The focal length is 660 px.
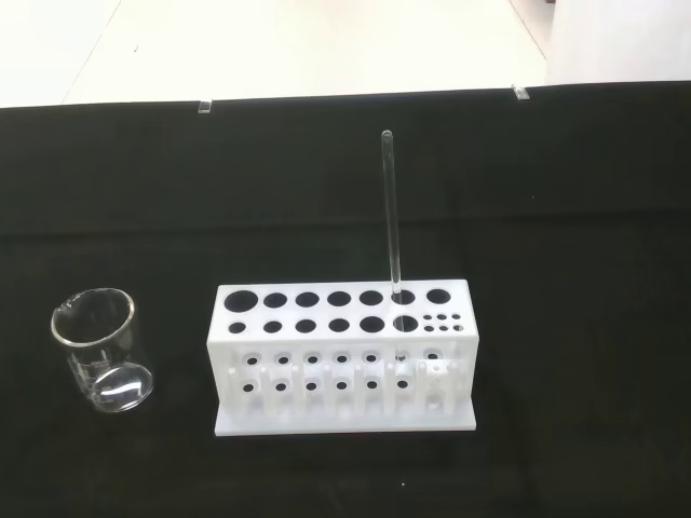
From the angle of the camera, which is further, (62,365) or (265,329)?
(62,365)

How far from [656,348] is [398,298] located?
270 millimetres

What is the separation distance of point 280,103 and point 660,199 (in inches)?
22.41

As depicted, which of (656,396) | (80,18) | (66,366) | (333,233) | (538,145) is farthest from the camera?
(80,18)

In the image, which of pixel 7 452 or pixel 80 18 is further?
pixel 80 18

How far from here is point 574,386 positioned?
61.7cm

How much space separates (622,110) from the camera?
100.6 centimetres

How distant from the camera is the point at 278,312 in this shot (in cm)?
57.4

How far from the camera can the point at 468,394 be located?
59.4 centimetres

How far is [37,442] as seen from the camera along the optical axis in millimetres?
583

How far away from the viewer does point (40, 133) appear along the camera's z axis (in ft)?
3.243

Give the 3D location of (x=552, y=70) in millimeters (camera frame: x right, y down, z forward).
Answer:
(537, -501, 1756)

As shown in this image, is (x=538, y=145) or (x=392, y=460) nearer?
(x=392, y=460)

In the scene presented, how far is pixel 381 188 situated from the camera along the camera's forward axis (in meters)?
0.864

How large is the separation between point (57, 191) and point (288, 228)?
32.0 cm

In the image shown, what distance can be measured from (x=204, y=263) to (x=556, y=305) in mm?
391

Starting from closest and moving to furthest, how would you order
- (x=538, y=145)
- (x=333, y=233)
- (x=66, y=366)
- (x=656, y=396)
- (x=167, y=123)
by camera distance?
(x=656, y=396) → (x=66, y=366) → (x=333, y=233) → (x=538, y=145) → (x=167, y=123)

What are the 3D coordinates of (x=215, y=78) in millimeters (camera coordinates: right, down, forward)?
(-539, -735, 2678)

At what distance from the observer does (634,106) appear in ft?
3.326

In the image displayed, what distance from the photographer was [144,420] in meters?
0.598

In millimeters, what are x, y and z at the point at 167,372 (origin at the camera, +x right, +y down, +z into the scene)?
(-175, 110, 639)

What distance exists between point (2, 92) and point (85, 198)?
2.118 m

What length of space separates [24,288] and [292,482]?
39.2 cm
